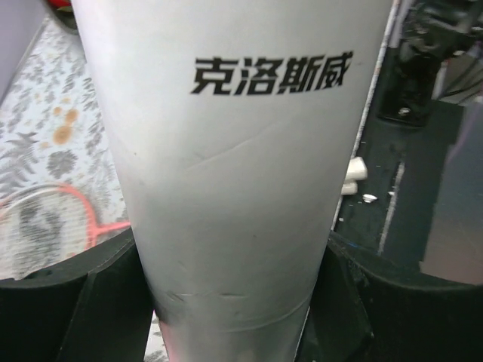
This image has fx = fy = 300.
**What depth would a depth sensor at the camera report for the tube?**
5.2 cm

